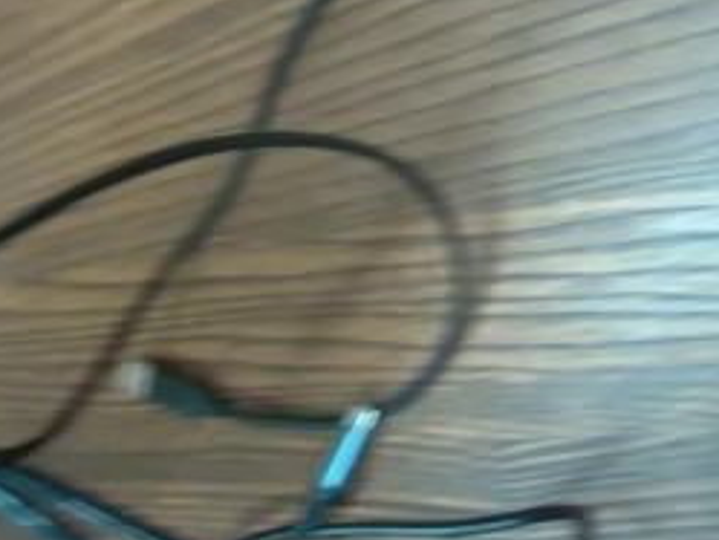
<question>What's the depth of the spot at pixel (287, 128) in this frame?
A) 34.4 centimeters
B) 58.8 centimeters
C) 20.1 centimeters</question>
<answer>A)</answer>
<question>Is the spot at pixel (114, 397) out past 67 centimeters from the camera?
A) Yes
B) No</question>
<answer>B)</answer>
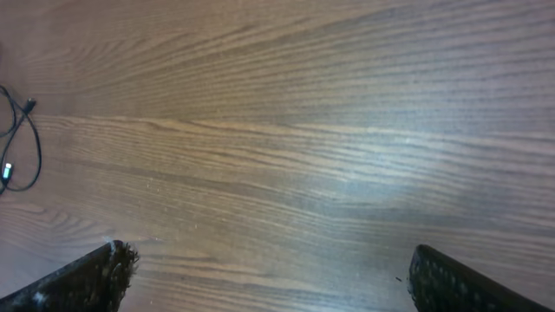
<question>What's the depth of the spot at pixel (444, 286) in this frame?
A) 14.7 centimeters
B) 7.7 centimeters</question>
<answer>B)</answer>
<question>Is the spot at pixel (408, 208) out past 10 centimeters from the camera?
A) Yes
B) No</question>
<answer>A)</answer>
